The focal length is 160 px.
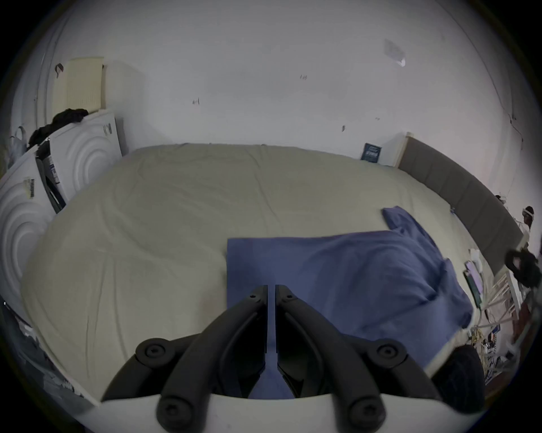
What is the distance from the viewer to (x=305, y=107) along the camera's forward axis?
0.845m

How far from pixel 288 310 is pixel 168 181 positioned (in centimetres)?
52.8

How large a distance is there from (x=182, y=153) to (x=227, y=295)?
72.5cm

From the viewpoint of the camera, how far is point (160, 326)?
162mm

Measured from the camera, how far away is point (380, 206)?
1.611 ft

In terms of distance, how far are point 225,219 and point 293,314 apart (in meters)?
0.299

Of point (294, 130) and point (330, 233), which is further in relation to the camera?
point (294, 130)

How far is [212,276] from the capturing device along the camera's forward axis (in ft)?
0.792

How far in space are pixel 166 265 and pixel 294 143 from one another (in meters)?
1.014

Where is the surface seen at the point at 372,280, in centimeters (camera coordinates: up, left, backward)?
(-12.6, -19.9, -26.1)

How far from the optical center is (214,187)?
446 mm

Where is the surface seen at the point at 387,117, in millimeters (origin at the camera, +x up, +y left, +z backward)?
(766, -895, -860)

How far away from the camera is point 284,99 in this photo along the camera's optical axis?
80.9 cm

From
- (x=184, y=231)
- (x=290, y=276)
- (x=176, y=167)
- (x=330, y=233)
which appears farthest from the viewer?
(x=176, y=167)

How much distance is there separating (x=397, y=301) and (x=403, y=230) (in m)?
0.256

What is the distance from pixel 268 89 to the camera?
76.1cm

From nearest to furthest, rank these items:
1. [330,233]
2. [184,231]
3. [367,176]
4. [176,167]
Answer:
[184,231], [330,233], [176,167], [367,176]

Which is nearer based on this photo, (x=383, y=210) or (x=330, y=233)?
(x=330, y=233)

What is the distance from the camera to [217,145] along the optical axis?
0.804 meters

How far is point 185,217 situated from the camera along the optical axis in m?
0.334

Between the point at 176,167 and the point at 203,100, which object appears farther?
the point at 203,100

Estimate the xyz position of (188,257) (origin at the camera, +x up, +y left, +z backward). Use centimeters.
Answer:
(-7.3, 15.0, -26.1)

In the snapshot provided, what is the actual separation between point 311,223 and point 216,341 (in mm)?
346
